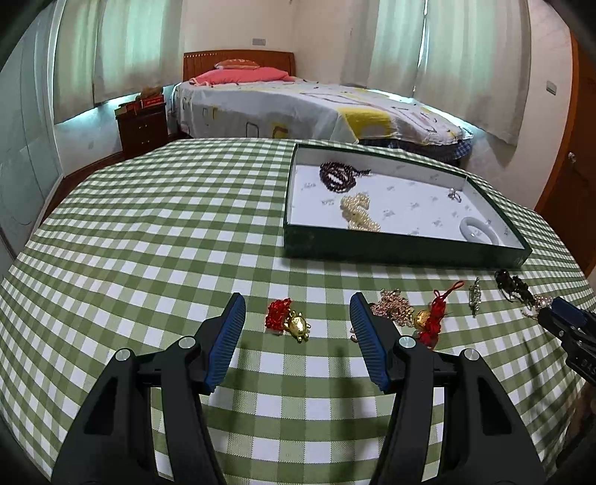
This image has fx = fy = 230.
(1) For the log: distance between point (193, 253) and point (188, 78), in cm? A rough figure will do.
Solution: 237 cm
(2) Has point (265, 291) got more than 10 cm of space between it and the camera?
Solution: yes
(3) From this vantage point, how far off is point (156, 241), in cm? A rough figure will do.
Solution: 20 cm
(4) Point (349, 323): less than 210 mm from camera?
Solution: yes
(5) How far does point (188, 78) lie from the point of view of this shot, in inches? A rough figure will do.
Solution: 65 in
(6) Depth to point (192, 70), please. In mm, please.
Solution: 1620 mm
